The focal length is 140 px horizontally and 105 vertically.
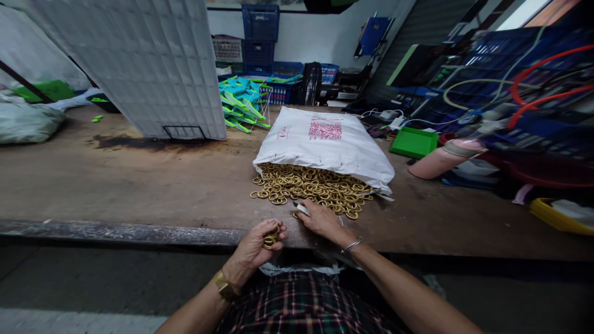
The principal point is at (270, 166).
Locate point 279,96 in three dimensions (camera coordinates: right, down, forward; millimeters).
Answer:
(80, -830, 1289)

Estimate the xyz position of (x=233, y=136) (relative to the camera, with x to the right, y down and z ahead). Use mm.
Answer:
(-177, -192, 699)

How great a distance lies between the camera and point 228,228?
0.35 metres

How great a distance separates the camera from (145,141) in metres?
0.65

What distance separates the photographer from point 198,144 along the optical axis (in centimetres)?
64.8

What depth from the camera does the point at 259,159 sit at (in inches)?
17.17

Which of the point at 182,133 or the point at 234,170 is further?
the point at 182,133

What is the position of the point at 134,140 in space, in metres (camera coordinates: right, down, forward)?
(-0.621, -0.155, 0.658)

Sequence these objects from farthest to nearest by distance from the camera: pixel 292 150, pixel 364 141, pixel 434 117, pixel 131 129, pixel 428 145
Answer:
1. pixel 434 117
2. pixel 131 129
3. pixel 428 145
4. pixel 364 141
5. pixel 292 150

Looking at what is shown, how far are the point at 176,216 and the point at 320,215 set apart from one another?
1.178 ft

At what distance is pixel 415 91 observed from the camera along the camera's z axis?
69.0cm

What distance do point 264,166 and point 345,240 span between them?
32.5 cm

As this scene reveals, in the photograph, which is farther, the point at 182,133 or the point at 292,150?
the point at 182,133

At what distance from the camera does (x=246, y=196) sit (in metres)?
0.43

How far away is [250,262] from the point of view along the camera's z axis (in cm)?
25.5

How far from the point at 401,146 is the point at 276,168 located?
1.916ft

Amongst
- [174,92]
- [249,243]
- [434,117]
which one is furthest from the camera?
[434,117]

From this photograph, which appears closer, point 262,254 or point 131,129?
point 262,254

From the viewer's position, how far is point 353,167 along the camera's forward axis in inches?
16.70

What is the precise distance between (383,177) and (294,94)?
1.19 metres

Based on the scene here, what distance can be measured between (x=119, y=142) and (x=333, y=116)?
1.15 meters

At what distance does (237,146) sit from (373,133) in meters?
0.69

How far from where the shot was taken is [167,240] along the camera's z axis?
1.075ft
